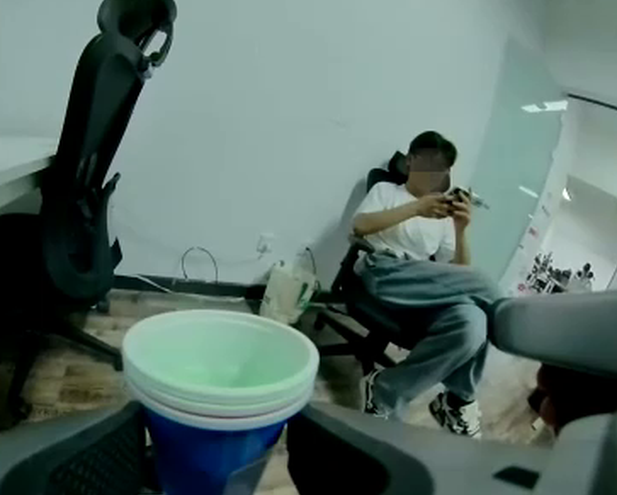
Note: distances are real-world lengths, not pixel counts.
straight-line distance pixel column 288, row 337 to pixel column 322, row 152: 133 cm.
straight-line distance pixel column 198, row 70 to pixel column 425, row 303: 120 cm.
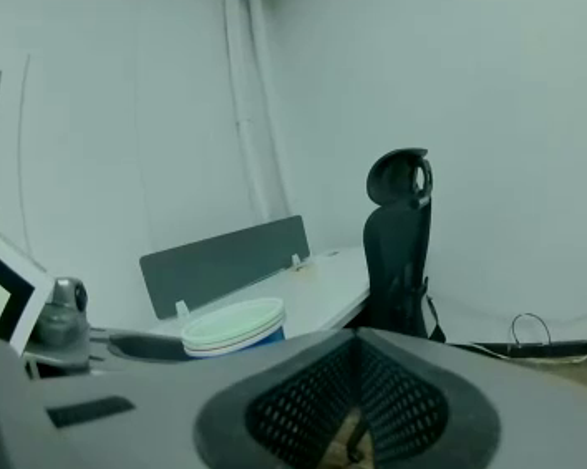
straight-line distance pixel column 305, row 75 to pixel column 410, row 77: 64 cm.
straight-line distance pixel column 223, row 27 to pixel column 362, row 121: 105 cm.
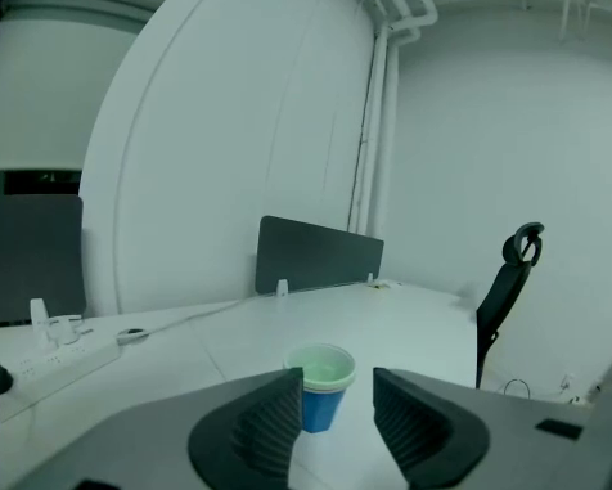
straight-line distance pixel column 472, row 256 to pixel column 394, row 250: 49 cm.
straight-line distance pixel column 363, row 206 to pixel column 325, row 113: 49 cm.
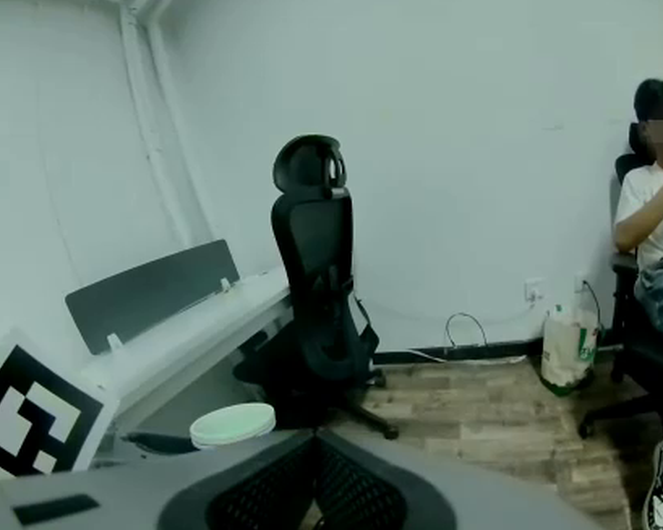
straight-line distance pixel column 365, row 305 to pixel column 146, row 308: 104 cm.
straight-line distance pixel column 488, row 339 to pixel column 138, row 143: 207 cm.
